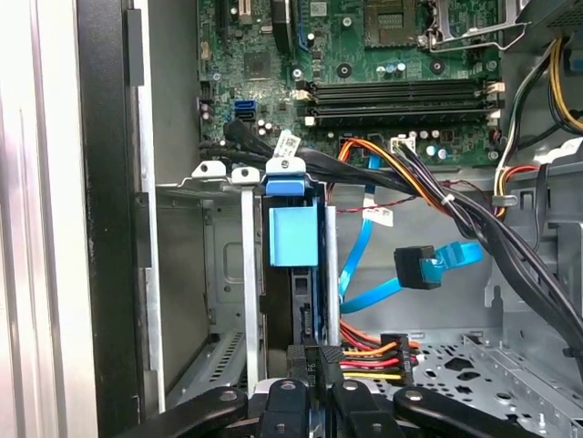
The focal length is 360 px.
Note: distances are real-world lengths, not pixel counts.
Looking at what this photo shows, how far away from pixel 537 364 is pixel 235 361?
21.4cm

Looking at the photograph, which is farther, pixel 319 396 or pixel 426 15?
pixel 426 15

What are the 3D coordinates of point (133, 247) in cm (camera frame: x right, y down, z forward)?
(-6.4, 1.0, 14.8)

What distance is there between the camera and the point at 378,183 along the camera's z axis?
24.4 cm

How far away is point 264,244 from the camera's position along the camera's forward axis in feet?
0.543

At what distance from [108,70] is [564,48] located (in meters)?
0.342

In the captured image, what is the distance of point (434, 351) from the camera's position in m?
0.292

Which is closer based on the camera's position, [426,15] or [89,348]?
[426,15]

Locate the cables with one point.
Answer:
(377, 351)

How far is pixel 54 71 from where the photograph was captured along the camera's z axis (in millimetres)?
327

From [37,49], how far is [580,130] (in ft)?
1.490

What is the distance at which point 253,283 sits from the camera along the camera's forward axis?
164mm

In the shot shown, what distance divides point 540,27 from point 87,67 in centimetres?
29.7

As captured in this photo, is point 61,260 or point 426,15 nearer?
point 426,15

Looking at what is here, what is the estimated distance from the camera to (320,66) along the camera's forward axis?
29.5 centimetres

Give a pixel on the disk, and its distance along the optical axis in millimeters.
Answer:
[293, 239], 160 millimeters

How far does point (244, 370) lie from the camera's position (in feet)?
0.750

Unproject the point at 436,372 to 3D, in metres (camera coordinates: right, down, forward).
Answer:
(0.104, 0.106, 0.254)

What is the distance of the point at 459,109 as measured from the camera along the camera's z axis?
0.270 meters
